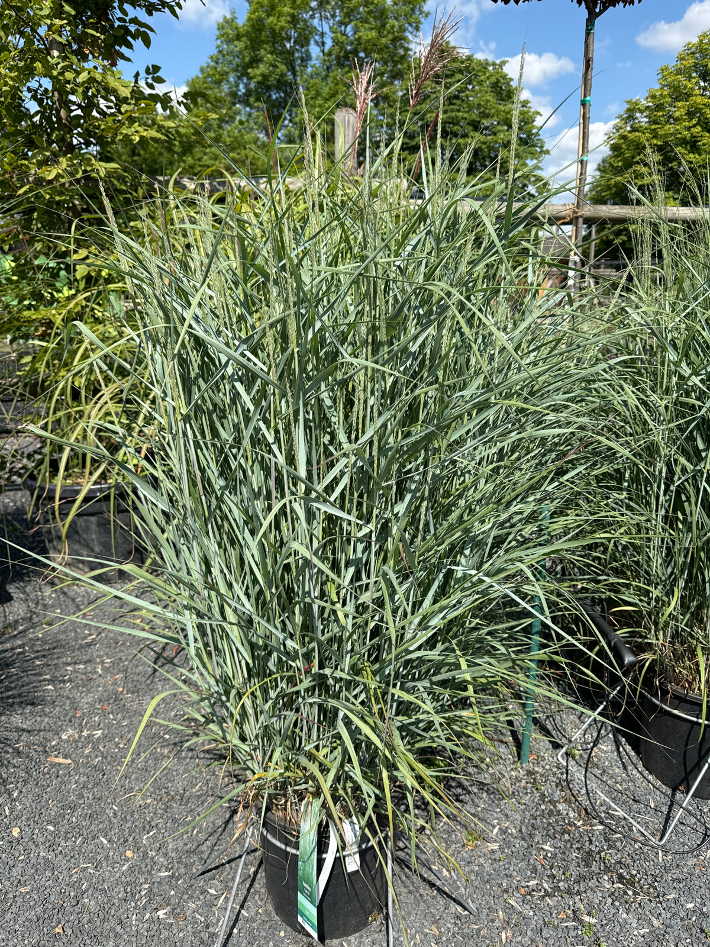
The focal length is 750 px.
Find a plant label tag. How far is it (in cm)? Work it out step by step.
Location: (309, 866)
Edge pixels: (309, 933), (310, 799)
Span in pixels = √((310 − 309)² + (933 − 799)²) = 134 px
Actual span ≈ 24.3 cm
Distance from the camera = focal length × actual span / span in pixels = 750 × 24.3 / 134 = 136.0 cm
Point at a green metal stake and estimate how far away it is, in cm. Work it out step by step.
Location: (533, 660)
Edge pixels: (523, 764), (546, 505)
Span in pixels = √((546 − 523)² + (764 − 505)²) = 260 px
Actual span ≈ 62.0 cm
Distance from the camera = focal length × actual span / span in pixels = 750 × 62.0 / 260 = 178.8 cm
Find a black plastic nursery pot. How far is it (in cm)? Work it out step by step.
Location: (338, 890)
Edge pixels: (261, 846), (381, 913)
Span in pixels = √((381 − 261)² + (913 − 846)²) = 137 px
Actual span ≈ 27.1 cm
Distance from the camera = focal length × actual span / span in pixels = 750 × 27.1 / 137 = 148.4 cm
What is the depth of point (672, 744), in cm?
188.8
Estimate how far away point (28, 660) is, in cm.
241.0
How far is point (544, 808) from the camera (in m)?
1.825
